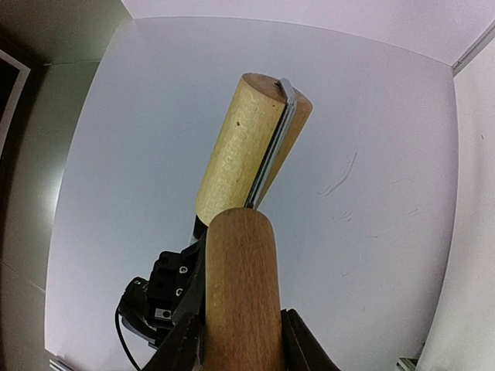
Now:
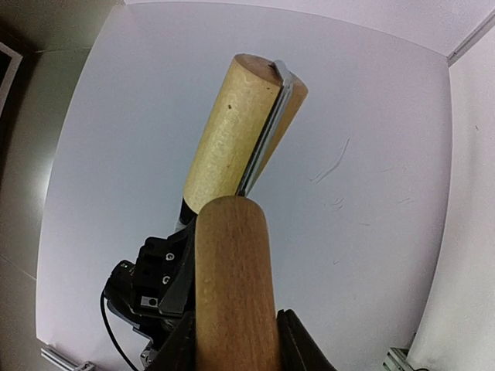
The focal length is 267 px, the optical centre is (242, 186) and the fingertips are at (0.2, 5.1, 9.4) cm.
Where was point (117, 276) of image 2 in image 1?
[131, 293]
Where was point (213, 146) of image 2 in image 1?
[223, 161]
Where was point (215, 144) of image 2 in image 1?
[225, 159]
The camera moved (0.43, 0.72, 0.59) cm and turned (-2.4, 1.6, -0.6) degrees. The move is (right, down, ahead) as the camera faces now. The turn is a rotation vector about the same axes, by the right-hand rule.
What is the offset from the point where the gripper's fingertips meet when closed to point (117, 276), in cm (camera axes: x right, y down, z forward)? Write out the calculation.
Same point in image 1: (131, 293)
Lens distortion: too large to triangulate
Estimated depth ≈ 27.0 cm
Right of the camera ≈ -14.1 cm
Down from the camera ≈ 10.3 cm
Offset = (right, down, depth) − fingertips = (-14.1, 10.3, 27.0) − (0.2, 5.1, 9.4) = (-14.3, 5.2, 17.6) cm
Between the fingers? no
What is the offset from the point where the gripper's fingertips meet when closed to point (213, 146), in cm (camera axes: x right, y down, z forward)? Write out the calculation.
Same point in image 1: (223, 161)
Lens distortion: small
Corrected for the turn = (223, 161) rotated by (2.4, -1.6, 0.6) degrees = (216, 149)
Parallax in x = 216 − 213 = 3 px, too small to triangulate
Estimated depth ≈ 13.4 cm
Right of the camera = (x − centre x) × depth ÷ focal length = (213 − 242) × 13.4 ÷ 267 = -1.5 cm
Down from the camera = (y − centre y) × depth ÷ focal length = (146 − 186) × 13.4 ÷ 267 = -2.0 cm
Offset = (right, down, depth) − fingertips = (-1.5, -2.0, 13.4) − (0.2, 5.1, 9.4) = (-1.7, -7.1, 4.0) cm
Between the fingers? no
